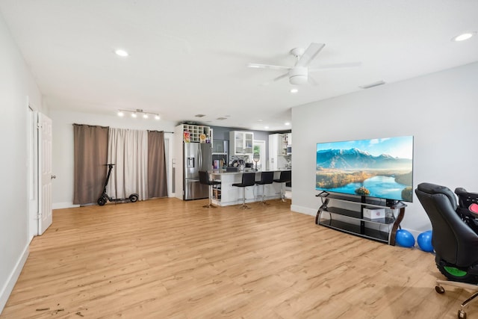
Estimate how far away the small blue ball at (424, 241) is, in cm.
315.6
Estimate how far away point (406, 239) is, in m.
3.338
